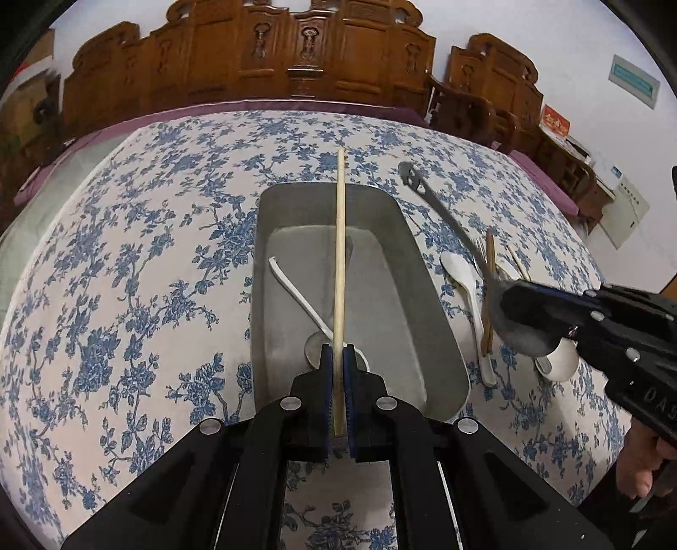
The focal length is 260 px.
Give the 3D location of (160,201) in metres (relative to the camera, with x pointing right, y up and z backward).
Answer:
(-0.227, 0.111, -0.263)

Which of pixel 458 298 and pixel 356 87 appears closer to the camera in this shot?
pixel 458 298

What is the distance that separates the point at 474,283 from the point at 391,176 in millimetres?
211

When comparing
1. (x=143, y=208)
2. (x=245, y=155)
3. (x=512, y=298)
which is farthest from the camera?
(x=245, y=155)

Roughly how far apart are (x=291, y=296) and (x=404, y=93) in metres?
1.246

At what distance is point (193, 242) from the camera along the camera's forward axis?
0.759 feet

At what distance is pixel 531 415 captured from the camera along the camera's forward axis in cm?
17.3

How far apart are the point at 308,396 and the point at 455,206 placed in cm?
35.2

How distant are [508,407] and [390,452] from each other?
186 mm

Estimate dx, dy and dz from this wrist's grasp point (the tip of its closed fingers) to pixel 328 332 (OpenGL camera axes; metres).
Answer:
(-0.007, 0.002, -0.062)

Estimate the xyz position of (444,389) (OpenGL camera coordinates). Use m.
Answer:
(0.072, -0.069, -0.158)

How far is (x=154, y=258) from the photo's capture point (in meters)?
0.214

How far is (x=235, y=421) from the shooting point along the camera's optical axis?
0.150 meters

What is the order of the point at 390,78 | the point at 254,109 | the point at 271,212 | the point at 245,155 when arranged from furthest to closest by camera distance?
the point at 390,78
the point at 254,109
the point at 245,155
the point at 271,212

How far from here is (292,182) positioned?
0.221 meters

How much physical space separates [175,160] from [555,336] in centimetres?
49.1

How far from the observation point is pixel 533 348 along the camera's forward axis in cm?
10.5

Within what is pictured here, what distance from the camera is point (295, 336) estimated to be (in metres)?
0.192

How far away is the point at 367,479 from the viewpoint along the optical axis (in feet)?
0.456

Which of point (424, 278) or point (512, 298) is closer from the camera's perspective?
point (512, 298)

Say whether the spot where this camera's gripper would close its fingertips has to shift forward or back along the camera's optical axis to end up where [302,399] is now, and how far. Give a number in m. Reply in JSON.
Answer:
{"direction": "back", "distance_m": 0.046}

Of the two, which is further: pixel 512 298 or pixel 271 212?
pixel 271 212

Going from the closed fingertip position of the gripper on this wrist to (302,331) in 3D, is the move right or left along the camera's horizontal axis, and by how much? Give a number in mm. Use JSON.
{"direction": "left", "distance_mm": 27}

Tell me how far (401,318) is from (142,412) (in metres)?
0.223

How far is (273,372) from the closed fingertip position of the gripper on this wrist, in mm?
67

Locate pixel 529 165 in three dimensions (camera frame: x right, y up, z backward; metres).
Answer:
(0.973, 0.621, -0.947)

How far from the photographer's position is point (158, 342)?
169 mm
